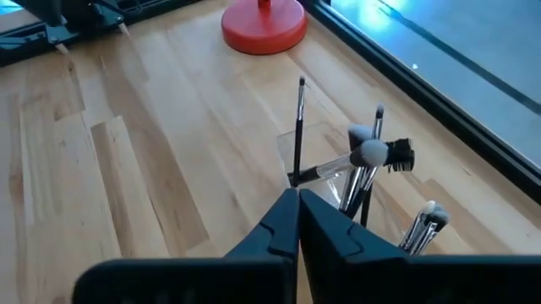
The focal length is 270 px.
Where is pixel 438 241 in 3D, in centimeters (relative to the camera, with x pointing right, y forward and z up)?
(16.5, 27.6, -9.1)

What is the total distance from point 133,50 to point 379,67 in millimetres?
406

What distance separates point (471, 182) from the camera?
1.011 feet

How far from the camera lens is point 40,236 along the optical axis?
297 mm

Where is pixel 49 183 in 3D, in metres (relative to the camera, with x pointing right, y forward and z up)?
(-0.277, 0.333, -0.039)

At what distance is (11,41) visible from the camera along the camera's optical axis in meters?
0.457

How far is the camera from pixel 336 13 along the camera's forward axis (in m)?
0.473

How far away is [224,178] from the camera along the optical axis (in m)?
0.326

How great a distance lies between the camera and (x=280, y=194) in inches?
12.30

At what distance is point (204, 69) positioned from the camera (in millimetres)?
433

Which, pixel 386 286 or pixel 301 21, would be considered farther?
pixel 301 21

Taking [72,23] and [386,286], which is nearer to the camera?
[386,286]

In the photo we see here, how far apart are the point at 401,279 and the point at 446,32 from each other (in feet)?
7.498

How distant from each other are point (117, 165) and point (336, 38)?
1.262 feet

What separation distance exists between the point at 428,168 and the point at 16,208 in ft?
1.588

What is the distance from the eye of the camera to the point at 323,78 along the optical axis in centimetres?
40.9

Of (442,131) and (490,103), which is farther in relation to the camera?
(490,103)

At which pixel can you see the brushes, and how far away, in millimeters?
[368, 154], 192 millimeters
